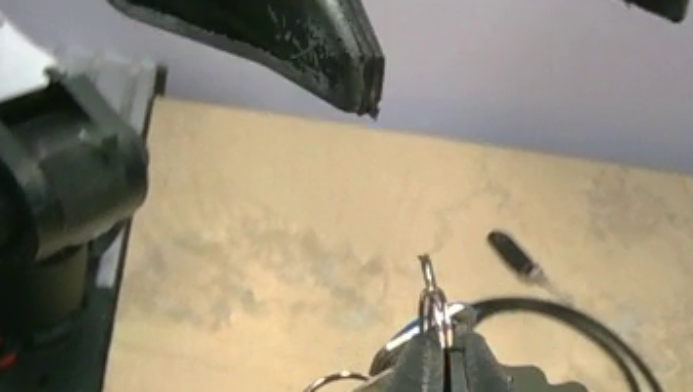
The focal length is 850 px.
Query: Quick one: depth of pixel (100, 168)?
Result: 0.420 meters
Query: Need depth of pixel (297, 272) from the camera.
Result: 0.591 meters
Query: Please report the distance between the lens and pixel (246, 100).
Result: 0.747 meters
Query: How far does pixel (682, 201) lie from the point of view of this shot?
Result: 0.774 meters
